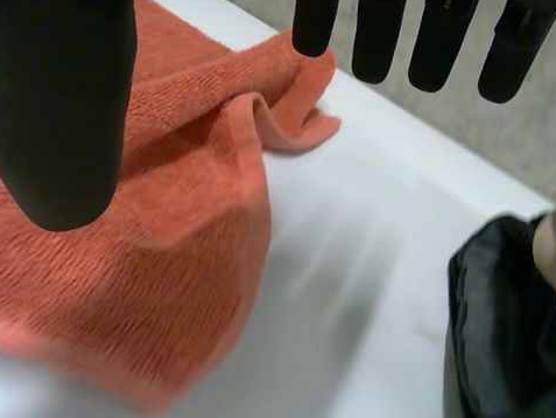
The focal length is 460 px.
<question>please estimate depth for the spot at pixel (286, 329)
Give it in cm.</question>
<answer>21.6 cm or so.</answer>
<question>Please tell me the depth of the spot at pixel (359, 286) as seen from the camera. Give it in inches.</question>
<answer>It's about 10.4 in away.</answer>
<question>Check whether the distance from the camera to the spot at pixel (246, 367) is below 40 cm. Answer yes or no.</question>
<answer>yes</answer>
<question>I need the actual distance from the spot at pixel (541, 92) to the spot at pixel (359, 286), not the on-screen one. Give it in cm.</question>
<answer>Straight line: 41.2 cm.</answer>
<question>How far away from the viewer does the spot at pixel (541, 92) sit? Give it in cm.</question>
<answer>It's about 52.0 cm away.</answer>
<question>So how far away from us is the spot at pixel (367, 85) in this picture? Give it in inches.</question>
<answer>It's roughly 23.4 in from the lens.</answer>
